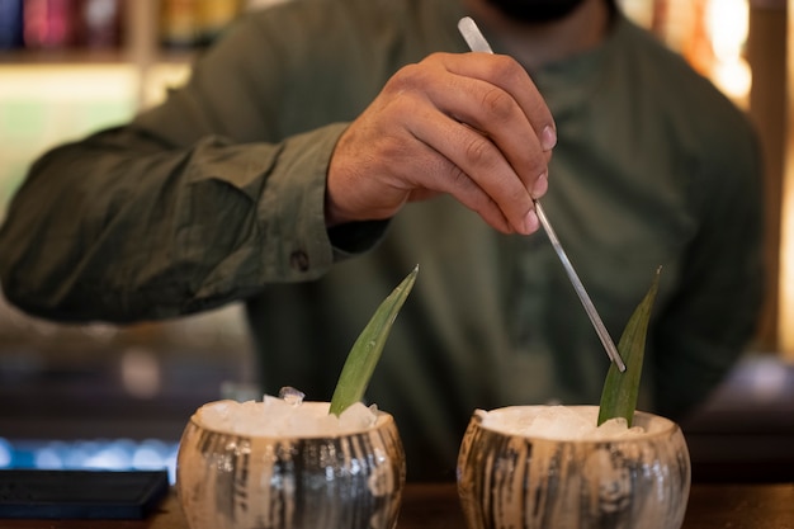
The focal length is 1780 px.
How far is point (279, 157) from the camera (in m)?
1.16
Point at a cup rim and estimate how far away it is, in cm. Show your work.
Pixel: (641, 415)
Edges: (471, 420), (679, 428)
Apparent size = √((679 − 471)² + (428 − 420)²) = 208 px
True size ≈ 10.0 cm
Depth = focal length × true size ÷ apparent size = 1780 × 10.0 ÷ 208 = 85.6 cm
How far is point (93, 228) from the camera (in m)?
1.29
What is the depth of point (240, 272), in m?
1.19
